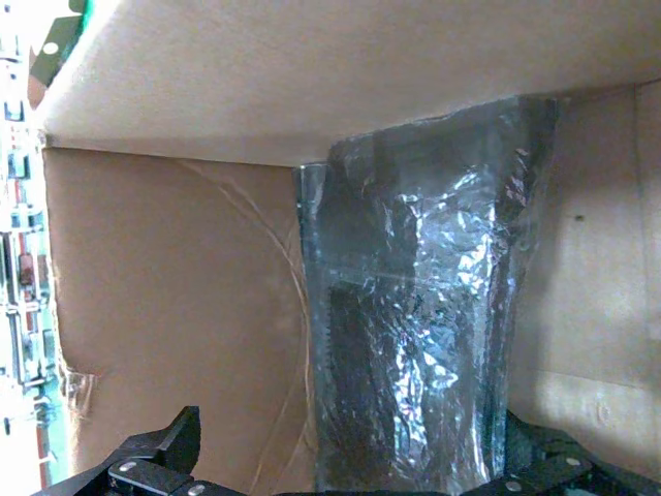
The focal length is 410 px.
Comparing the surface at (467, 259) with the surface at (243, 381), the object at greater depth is the surface at (243, 381).
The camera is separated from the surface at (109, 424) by 19 cm.
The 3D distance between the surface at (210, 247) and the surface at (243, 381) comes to 8 cm.
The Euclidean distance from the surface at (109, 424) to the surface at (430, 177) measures 19 cm.
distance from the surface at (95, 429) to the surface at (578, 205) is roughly 23 cm
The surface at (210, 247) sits 22 cm from the camera.
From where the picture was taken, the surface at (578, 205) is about 17 cm away.
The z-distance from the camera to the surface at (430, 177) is 19 cm.
